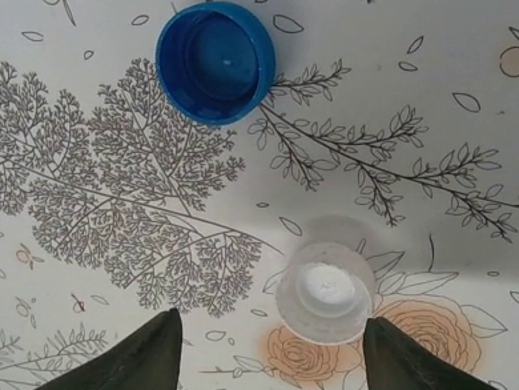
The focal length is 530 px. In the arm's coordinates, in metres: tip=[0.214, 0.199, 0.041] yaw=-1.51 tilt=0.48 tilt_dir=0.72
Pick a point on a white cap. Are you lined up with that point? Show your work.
White cap: pixel (326, 286)
Spot straight below the gripper: (298, 278)
Offset right in the image ≈ 0.009 m
Offset up in the image ≈ -0.003 m
Image right, in the arm's axes = (cos(yaw), sin(yaw)) = (cos(-1.51), sin(-1.51)) = (0.061, -0.998)
Image up, in the arm's axes = (-sin(yaw), cos(yaw)) = (0.998, 0.061)
Move = offset right × image right + offset up × image up = 0.009 × (0.061, -0.998) + (-0.003) × (0.998, 0.061) = (-0.002, -0.009) m
Target = tip + move = (0.214, 0.199) + (-0.002, -0.009) = (0.212, 0.190) m
Length of the move = √((-0.002)² + (-0.009)²) = 0.009 m
Lined up (within 0.02 m)? 0.009 < 0.02, so yes
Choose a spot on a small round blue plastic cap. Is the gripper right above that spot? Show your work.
Small round blue plastic cap: pixel (214, 59)
Spot straight below the gripper: (298, 278)
Offset right in the image ≈ -0.026 m
Offset up in the image ≈ 0.067 m
Image right, in the arm's axes = (cos(yaw), sin(yaw)) = (cos(-1.51), sin(-1.51)) = (0.061, -0.998)
Image up, in the arm's axes = (-sin(yaw), cos(yaw)) = (0.998, 0.061)
Move = offset right × image right + offset up × image up = -0.026 × (0.061, -0.998) + 0.067 × (0.998, 0.061) = (0.065, 0.030) m
Target = tip + move = (0.214, 0.199) + (0.065, 0.030) = (0.279, 0.229) m
Length of the move = √(0.065² + 0.030²) = 0.072 m
Lined up (within 0.02 m)? 0.072 ≥ 0.02, so no
